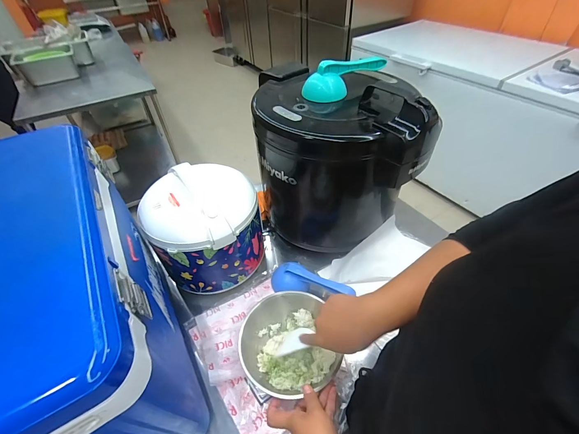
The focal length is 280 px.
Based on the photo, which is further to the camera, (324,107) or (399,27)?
(399,27)

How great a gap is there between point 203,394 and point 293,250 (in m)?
0.386

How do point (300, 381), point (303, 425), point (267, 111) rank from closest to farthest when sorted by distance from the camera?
1. point (303, 425)
2. point (300, 381)
3. point (267, 111)

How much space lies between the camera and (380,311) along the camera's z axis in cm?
39.4

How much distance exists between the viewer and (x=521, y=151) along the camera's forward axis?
1.597 m

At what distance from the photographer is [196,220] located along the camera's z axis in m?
0.536

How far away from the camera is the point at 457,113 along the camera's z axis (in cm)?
164.9

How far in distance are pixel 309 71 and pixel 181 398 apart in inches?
30.15

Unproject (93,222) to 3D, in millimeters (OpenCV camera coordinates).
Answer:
(-236, 7, 336)

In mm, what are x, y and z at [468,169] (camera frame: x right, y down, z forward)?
(1150, -306, 1799)

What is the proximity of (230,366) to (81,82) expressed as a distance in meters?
1.904

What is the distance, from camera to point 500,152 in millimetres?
1660

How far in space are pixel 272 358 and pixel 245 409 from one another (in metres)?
0.096

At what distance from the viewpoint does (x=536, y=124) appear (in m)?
1.460

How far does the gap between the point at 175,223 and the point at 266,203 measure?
1.136ft

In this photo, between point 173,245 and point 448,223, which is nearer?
point 173,245

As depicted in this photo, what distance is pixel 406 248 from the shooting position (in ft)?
2.344

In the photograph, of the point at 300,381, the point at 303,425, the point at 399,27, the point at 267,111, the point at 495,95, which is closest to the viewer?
the point at 303,425

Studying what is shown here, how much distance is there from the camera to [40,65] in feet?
4.987

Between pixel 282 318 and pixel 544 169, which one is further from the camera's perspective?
pixel 544 169

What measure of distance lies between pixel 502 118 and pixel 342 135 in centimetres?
155.4

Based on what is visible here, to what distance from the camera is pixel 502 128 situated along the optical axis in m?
1.573

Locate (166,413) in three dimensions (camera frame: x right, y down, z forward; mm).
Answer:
(-213, 340, 484)
